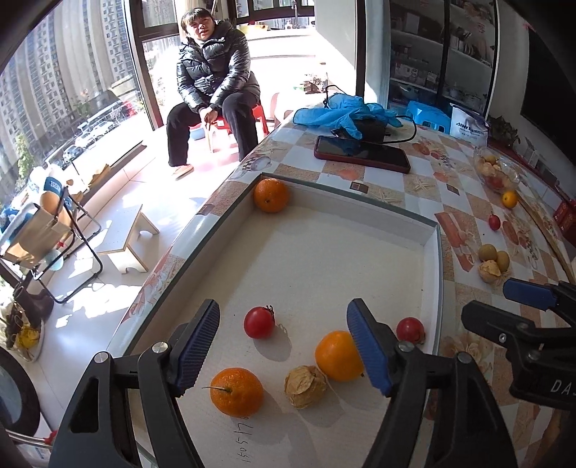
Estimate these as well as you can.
1. Roughly how much farther back than the papery husk fruit at x=305, y=385 is the big orange at x=270, y=195, in centimetres? Tell me briefly.
The big orange at x=270, y=195 is 11.1 cm farther back.
2. I'd like to know which is nearer the camera: the shallow white tray at x=432, y=244 or the red tomato at x=259, y=322. Tell me briefly.
The nearer one is the red tomato.
3. What's the camera depth reading for the person at x=212, y=90, in centimetres? Tell me briefly.
About 98.6 cm.
4. From where this photo was taken, how far away is the surface at x=370, y=104, in centimetres? Tell me briefly.
Looks like 40.5 cm.
5. What depth would a depth sensor at the camera report for the surface at x=405, y=361, in centimetres? Tell me briefly.
Around 6.2 cm.
6. Order the surface at x=319, y=113 and the surface at x=111, y=162 by distance to the camera: which is closest? Tell me briefly.
The surface at x=319, y=113.
7. Checking: how far is the surface at x=405, y=361 from the person at x=212, y=90, in centimetres? Tell me briefly.
138.3 cm
